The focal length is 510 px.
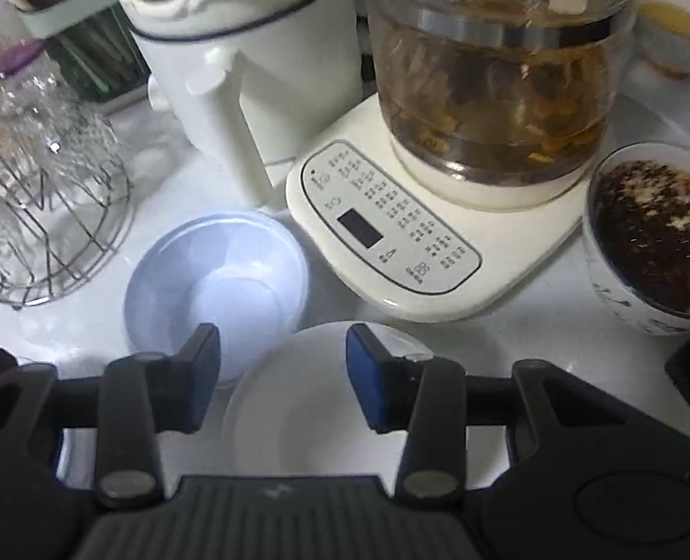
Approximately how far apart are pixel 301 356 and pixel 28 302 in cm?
24.5

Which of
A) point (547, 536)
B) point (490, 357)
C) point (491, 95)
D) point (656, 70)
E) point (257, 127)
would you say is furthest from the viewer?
point (656, 70)

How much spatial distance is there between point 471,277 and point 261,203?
0.15 meters

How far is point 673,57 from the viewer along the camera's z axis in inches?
14.34

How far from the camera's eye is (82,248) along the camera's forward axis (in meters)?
0.37

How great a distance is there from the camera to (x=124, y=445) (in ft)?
0.21

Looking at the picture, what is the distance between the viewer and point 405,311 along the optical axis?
0.29 meters

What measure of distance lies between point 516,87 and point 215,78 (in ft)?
0.54

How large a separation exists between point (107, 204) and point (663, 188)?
0.43 m

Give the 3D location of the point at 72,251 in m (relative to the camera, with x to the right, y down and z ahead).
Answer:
(-0.222, -0.019, 0.379)

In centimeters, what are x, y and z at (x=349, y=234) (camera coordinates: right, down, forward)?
(0.3, -2.8, 31.8)

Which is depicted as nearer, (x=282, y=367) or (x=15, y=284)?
(x=282, y=367)

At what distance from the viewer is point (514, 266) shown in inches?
11.50

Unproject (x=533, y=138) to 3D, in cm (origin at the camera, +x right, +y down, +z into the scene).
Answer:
(10.2, -7.2, 25.4)

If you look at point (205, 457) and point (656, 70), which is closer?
point (205, 457)

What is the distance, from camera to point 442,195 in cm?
31.7

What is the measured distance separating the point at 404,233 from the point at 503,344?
0.303 feet

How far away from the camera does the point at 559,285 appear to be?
1.040 feet

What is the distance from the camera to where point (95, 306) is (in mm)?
357

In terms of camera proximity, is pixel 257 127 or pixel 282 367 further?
pixel 257 127

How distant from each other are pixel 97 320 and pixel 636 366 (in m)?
0.37

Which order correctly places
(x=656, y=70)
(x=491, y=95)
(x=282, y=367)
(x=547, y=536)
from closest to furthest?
(x=547, y=536), (x=491, y=95), (x=282, y=367), (x=656, y=70)

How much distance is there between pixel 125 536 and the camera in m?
0.05
